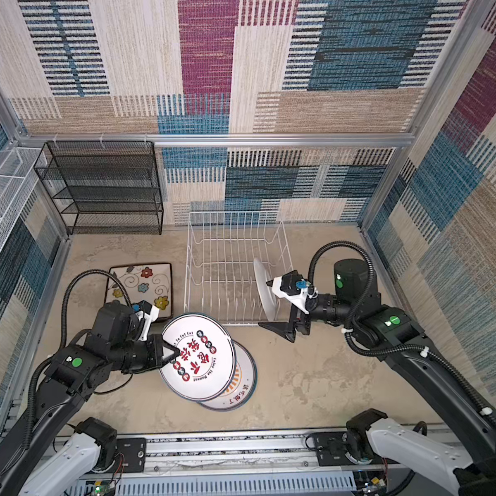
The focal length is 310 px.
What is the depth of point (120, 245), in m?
1.18
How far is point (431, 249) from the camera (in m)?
0.92
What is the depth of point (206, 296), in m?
1.00
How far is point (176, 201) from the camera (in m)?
1.17
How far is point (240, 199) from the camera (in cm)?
117.5
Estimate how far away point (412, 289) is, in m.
1.00
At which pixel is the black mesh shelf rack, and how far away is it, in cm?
(98, 187), 111.7 cm
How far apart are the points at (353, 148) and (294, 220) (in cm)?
33.7
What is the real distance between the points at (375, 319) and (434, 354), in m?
0.09
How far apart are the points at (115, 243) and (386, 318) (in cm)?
93.2
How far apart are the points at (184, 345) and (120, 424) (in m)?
0.28
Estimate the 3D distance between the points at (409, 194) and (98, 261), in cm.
107.2
